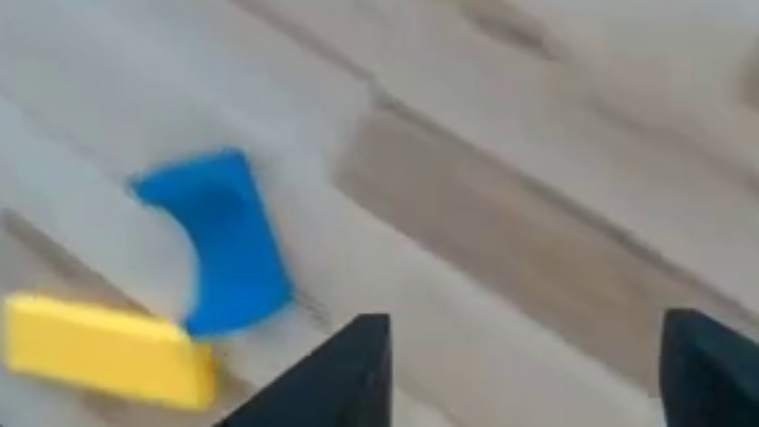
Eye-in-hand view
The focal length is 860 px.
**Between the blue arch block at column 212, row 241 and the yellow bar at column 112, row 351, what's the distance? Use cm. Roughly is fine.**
7

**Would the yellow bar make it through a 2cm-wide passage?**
No.

